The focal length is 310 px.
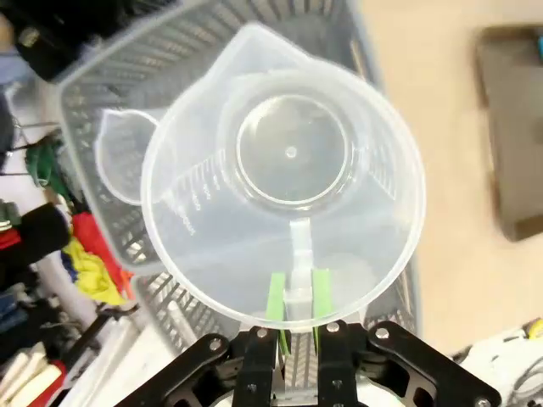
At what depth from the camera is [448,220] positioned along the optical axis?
37.1cm

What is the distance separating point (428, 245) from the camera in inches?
15.31

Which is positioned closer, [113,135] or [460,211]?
[113,135]

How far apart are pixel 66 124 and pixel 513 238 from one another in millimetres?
572

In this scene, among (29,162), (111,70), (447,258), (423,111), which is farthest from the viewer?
(29,162)

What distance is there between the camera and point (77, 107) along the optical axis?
0.281 meters

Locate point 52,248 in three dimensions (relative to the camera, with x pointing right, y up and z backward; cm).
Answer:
(-99.6, -18.3, -112.8)

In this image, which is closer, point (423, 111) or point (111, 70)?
point (111, 70)

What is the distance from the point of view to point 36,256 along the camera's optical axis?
3.337 ft

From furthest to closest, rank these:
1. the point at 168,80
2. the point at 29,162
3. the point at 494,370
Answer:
the point at 29,162 > the point at 494,370 > the point at 168,80

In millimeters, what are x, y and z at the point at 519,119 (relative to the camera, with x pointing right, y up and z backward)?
(324, 118, -300)

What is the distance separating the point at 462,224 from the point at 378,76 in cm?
26.7

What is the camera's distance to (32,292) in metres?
1.954

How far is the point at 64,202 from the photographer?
4.582 ft

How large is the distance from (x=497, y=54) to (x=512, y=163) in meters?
0.146

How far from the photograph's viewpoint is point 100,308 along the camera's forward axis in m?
1.623

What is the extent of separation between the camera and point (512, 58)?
274mm

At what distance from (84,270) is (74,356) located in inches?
20.64

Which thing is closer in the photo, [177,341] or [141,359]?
[177,341]

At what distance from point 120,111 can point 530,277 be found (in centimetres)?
62.5

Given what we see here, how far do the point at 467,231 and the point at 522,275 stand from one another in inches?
6.16

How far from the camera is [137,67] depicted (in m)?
0.304

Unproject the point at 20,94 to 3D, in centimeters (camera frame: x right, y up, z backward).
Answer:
(-153.7, 69.2, -132.0)
